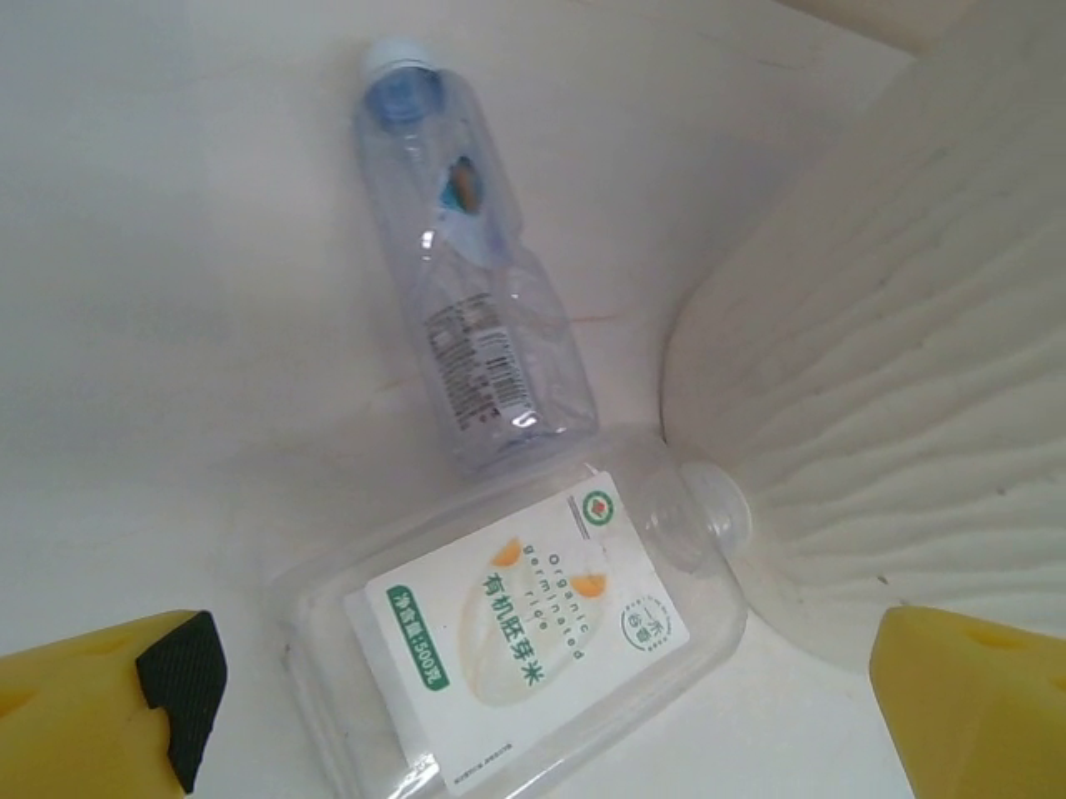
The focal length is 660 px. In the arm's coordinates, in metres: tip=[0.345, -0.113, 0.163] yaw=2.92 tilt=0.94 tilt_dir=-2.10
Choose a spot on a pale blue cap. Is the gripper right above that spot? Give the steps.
Pale blue cap: at (398, 60)
Where the gripper would land: (411, 666)
Offset right in the image ≈ -0.021 m
Offset up in the image ≈ 0.228 m
Image right, in the arm's axes = (cos(yaw), sin(yaw)) = (cos(2.92), sin(2.92)) = (-0.976, 0.220)
Image up, in the arm's axes = (-sin(yaw), cos(yaw)) = (-0.220, -0.976)
Move = offset right × image right + offset up × image up = -0.021 × (-0.976, 0.220) + 0.228 × (-0.220, -0.976) = (-0.030, -0.227) m
Target = tip + move = (0.345, -0.113) + (-0.030, -0.227) = (0.315, -0.340) m
Distance to move = √((-0.030)² + (-0.227)²) = 0.229 m
Lined up (within 0.02 m)? 0.229 ≥ 0.02, so no
